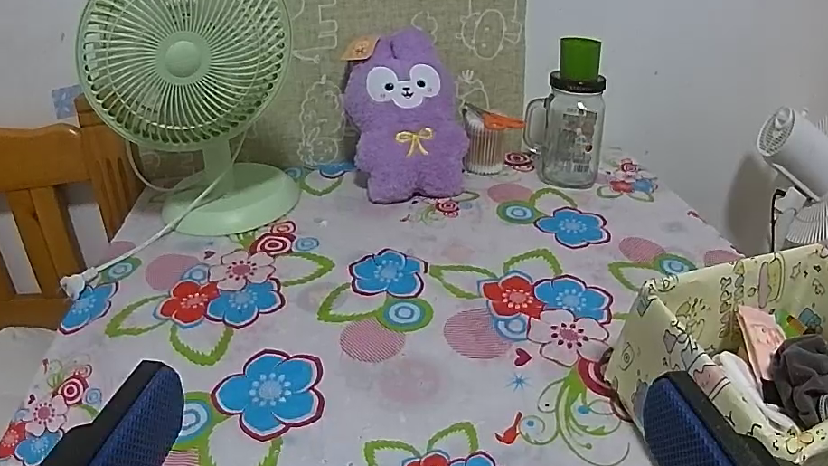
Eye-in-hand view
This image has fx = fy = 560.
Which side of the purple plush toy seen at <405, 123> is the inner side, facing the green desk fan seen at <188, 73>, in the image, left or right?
left
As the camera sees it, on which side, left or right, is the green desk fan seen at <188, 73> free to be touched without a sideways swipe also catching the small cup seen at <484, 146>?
left
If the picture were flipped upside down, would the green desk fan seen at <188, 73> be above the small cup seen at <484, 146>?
no
